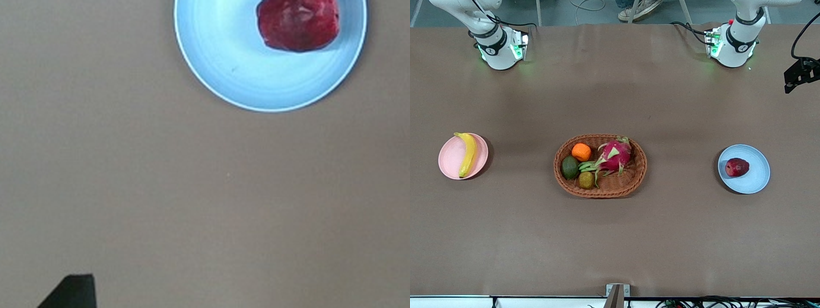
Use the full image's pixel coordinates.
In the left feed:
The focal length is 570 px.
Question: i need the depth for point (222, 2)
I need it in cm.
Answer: ~59.2 cm

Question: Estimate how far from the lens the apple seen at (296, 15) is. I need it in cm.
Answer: ~51.9 cm

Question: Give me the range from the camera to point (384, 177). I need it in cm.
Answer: ~61.8 cm

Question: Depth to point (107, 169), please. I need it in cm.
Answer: ~68.1 cm

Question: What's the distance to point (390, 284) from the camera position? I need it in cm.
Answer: ~65.5 cm

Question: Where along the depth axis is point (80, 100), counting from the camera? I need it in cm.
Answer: ~66.2 cm

